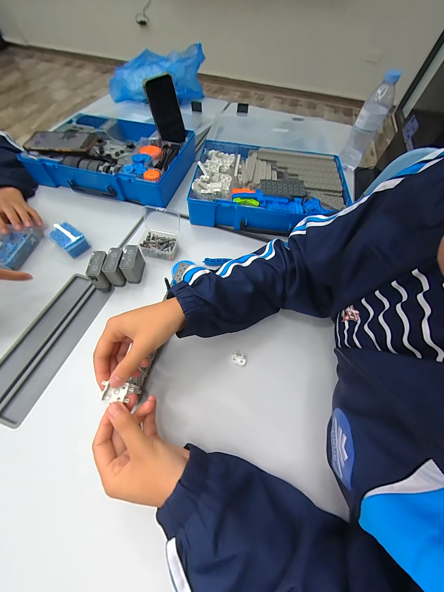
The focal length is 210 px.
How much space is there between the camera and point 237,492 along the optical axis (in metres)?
0.222

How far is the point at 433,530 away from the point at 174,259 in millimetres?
446

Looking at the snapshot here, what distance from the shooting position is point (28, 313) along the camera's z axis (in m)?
0.383

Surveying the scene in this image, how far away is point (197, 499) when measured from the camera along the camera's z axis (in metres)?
0.202

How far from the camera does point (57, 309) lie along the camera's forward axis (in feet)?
1.297

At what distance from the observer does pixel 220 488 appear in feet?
0.710

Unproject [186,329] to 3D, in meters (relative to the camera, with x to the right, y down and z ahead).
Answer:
(-0.048, 0.047, 0.293)

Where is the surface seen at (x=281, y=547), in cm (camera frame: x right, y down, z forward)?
(5.5, 23.3, 20.0)

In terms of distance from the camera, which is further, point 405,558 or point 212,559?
point 212,559

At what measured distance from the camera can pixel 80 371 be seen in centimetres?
36.5

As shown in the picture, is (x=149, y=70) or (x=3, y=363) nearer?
(x=3, y=363)

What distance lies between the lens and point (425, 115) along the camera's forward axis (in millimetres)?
1237

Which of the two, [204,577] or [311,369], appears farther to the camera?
[311,369]

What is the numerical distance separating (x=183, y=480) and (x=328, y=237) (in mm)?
331

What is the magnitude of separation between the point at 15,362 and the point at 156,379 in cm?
23.0

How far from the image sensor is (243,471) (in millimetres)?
253

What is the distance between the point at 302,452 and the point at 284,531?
102mm

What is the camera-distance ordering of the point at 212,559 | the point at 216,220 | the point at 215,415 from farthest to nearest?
1. the point at 216,220
2. the point at 215,415
3. the point at 212,559

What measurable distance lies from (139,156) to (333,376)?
2.049 ft

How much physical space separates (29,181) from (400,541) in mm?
847

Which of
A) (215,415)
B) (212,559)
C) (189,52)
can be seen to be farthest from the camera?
(189,52)

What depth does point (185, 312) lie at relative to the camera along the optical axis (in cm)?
26.9

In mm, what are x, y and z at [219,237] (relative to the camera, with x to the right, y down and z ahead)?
(-6, -133, 487)
